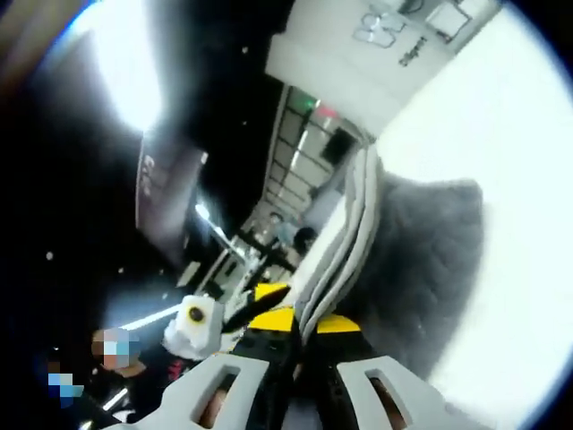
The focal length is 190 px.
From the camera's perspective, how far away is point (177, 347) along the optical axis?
18.7cm

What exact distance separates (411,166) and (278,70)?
9.484 feet

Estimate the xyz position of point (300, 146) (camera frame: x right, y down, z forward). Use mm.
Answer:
(57, -1706, 4016)

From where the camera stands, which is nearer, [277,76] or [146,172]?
[146,172]

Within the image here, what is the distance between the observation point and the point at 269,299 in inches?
9.14

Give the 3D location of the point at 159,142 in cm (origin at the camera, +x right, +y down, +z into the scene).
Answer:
(-49.2, -28.4, 49.9)

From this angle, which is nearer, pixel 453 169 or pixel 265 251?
pixel 453 169

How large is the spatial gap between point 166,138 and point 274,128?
3789mm

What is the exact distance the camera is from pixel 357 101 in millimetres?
2055

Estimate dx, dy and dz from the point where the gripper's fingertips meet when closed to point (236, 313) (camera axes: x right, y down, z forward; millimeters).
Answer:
(-99, 75, 112)

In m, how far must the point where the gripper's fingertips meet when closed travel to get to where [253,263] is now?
0.452

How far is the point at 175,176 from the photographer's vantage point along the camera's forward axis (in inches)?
21.15

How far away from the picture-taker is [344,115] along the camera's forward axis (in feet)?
7.610

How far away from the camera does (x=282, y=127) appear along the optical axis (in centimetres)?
382.0

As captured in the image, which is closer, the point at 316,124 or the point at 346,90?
the point at 346,90

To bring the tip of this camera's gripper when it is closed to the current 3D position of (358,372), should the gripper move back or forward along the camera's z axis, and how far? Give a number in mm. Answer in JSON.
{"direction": "back", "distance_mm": 61}

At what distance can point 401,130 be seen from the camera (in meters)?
0.522

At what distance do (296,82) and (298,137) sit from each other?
162.5 cm

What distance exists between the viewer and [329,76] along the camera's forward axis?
6.371 ft

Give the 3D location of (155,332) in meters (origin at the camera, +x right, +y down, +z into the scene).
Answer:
(-3.138, 2.426, 2.752)

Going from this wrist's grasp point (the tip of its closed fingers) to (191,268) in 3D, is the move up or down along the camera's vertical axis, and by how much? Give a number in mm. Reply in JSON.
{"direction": "down", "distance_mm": 1137}

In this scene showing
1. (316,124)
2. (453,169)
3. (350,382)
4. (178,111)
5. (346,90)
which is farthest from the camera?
(316,124)

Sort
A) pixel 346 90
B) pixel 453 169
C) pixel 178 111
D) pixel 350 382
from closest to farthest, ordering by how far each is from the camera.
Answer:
pixel 350 382
pixel 453 169
pixel 178 111
pixel 346 90

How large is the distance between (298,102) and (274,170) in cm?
224.3

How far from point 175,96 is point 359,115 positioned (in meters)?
2.327

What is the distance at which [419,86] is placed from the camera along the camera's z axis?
4.680 feet

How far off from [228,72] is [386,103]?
6.894ft
